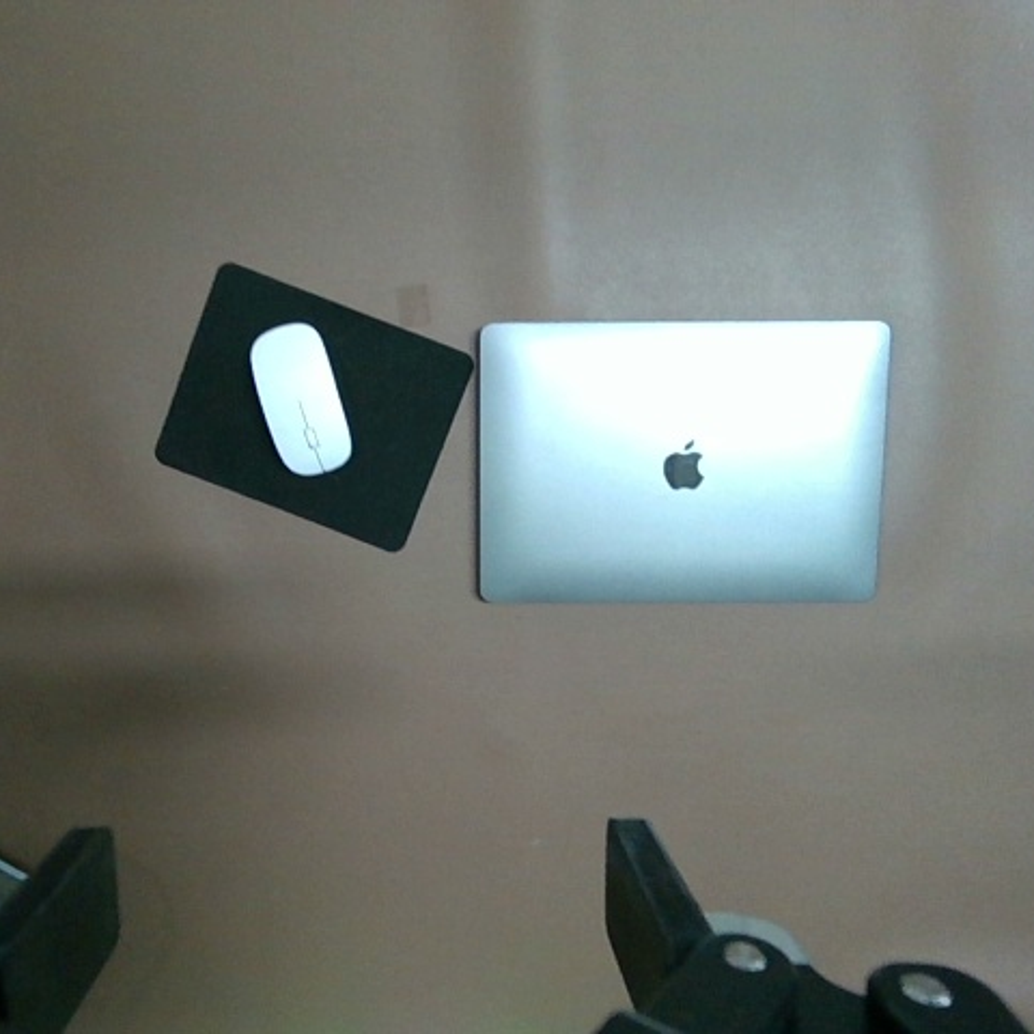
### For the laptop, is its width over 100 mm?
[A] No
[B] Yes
[B] Yes

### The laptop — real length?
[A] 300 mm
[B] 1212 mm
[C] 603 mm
[A] 300 mm

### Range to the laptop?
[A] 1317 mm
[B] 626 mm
[B] 626 mm

